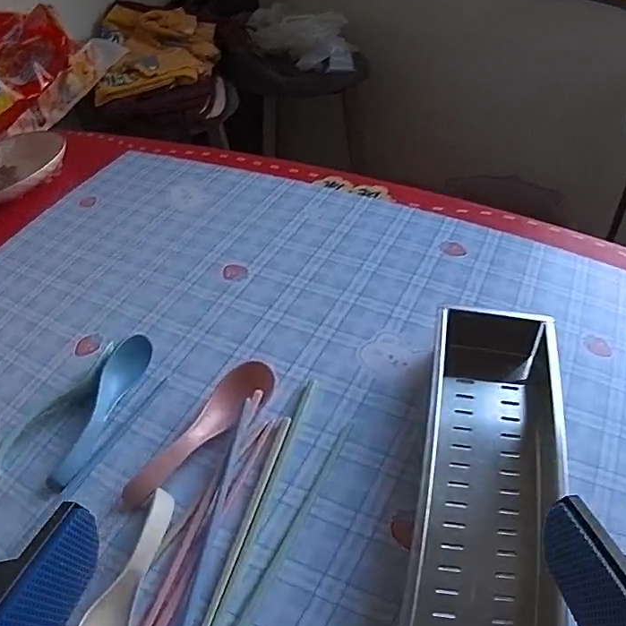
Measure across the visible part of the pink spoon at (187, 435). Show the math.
Physical size ≈ 13.9 cm
Opposite edges: (125, 486), (270, 369)
Size in pixels = sqrt((270 - 125)^2 + (486 - 369)^2) = 186 px
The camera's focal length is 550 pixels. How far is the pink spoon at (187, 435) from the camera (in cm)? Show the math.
Distance from the camera = focal length * physical size / size in pixels = 550 * 13.9 / 186 = 41.1 cm
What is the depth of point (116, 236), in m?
0.60
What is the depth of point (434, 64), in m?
1.15
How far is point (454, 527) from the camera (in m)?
0.34
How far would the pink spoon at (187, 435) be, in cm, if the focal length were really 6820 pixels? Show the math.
Distance from the camera = focal length * physical size / size in pixels = 6820 * 13.9 / 186 = 509.7 cm
